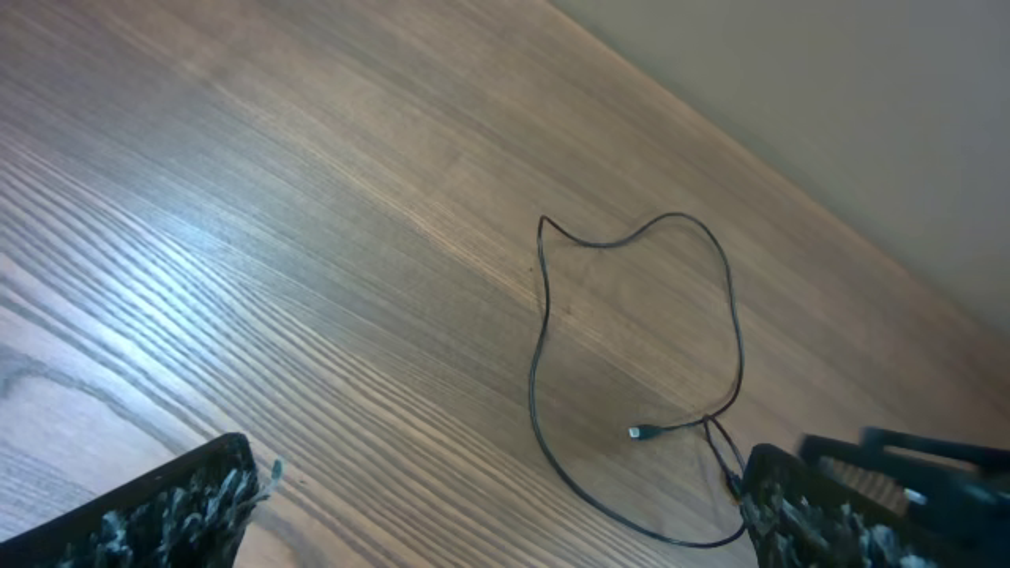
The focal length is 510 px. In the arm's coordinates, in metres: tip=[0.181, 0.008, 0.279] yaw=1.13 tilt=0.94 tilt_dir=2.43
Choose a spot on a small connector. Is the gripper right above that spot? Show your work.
Small connector: pixel (639, 433)
Spot straight below the gripper: (352, 503)
Gap right in the picture: about 0.237 m
Gap up in the picture: about 0.062 m
Picture right, in the arm's axes = (cos(yaw), sin(yaw)) = (cos(1.13), sin(1.13)) = (0.427, 0.904)
Picture up, in the arm's axes = (-sin(yaw), cos(yaw)) = (-0.904, 0.427)
Move = gap right * picture right + gap up * picture up = 0.237 * (0.427, 0.904) + 0.062 * (-0.904, 0.427) = (0.045, 0.241) m
New position = tip + move = (0.181, 0.008) + (0.045, 0.241) = (0.226, 0.249) m
Distance to move = sqrt(0.045^2 + 0.241^2) = 0.245 m
Lined up (within 0.02 m)? 0.245 >= 0.02, so no
